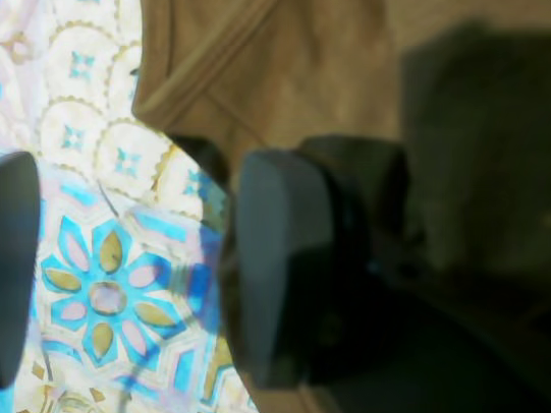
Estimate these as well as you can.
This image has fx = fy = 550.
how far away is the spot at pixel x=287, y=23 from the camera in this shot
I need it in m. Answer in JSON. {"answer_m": 0.173}
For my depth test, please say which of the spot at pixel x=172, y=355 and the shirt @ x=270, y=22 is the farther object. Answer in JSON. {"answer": "spot at pixel x=172, y=355"}
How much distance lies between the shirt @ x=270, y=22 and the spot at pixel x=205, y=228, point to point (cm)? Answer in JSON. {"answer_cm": 7.8}
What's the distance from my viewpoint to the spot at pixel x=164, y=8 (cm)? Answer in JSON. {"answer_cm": 18.3}
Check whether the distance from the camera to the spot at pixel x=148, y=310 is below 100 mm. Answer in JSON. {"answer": false}
